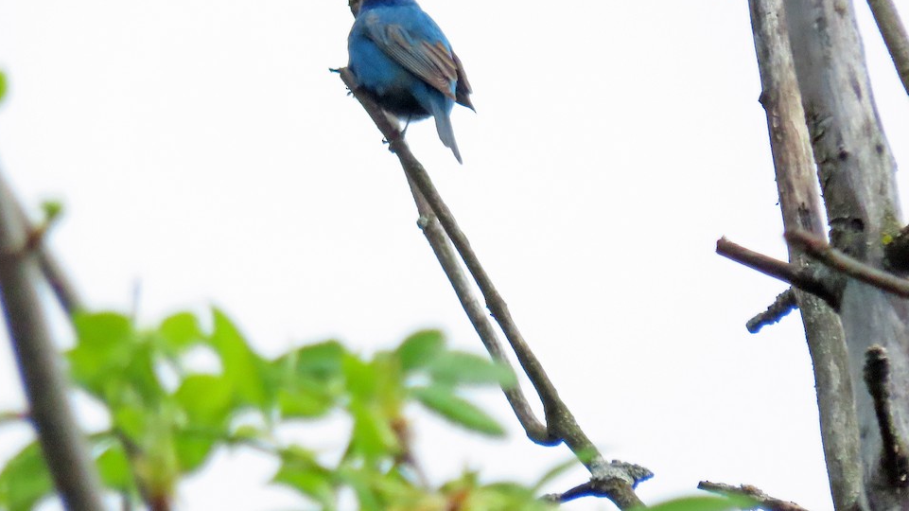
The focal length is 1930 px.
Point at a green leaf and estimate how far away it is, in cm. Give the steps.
Position in the image: (238, 361)
Edges: (213, 309), (261, 407)
Size in pixels = √((261 - 213)² + (407 - 309)²) = 109 px
True size ≈ 4.4 cm
Depth = focal length · true size / size in pixels = 1930 · 4.4 / 109 = 77.9 cm
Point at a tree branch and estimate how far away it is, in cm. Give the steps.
Position in the image: (777, 270)
Edges: (716, 243), (836, 296)
Size in pixels = √((836 - 716)² + (296 - 243)²) = 131 px
True size ≈ 7.3 cm
Depth = focal length · true size / size in pixels = 1930 · 7.3 / 131 = 107.5 cm
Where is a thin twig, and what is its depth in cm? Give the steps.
Position in the image: (477, 317)
Edges: (402, 140), (542, 444)
Size in pixels = √((542 - 402)² + (444 - 140)²) = 335 px
True size ≈ 21.8 cm
Depth = focal length · true size / size in pixels = 1930 · 21.8 / 335 = 125.6 cm
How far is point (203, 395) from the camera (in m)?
0.784
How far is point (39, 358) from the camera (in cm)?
74.7
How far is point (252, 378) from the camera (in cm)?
78.7
